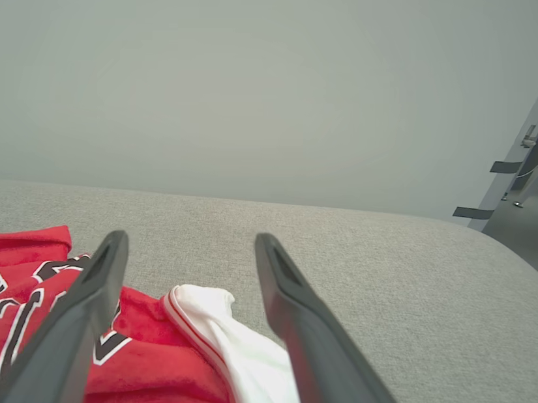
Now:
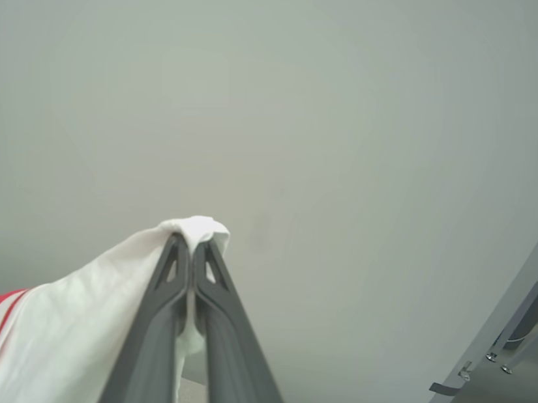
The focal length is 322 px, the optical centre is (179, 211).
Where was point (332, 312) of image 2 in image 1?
[385, 106]
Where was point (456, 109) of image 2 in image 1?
out of view
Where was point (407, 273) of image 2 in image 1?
[468, 32]
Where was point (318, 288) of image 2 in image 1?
[369, 79]
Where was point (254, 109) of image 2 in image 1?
out of view
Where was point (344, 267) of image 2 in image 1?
[398, 44]
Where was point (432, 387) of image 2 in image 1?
[493, 168]
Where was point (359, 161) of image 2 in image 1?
out of view
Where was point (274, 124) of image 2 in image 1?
out of view
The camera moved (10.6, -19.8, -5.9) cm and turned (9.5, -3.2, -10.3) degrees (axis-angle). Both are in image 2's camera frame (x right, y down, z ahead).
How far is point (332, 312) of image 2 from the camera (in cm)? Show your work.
Match in image 1: (385, 106)
Lens distortion: small
Corrected for the turn = (385, 106) rotated by (-9.5, 3.2, 10.3) degrees = (415, 199)
Parallax in y = 199 - 312 = -113 px
Pixels from centre = 199 - 211 = -12 px
Depth = (focal length * move down - pixels from centre * move ahead) / parallax = (322 * (-19.8) - (-12) * (-5.9)) / (-113) = (-6375.6 - 70.8) / (-113) = -6446.4 / (-113) = 57.0 cm
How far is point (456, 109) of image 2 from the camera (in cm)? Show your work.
Match in image 1: out of view, so can't triangulate
Depth: about 40.9 cm
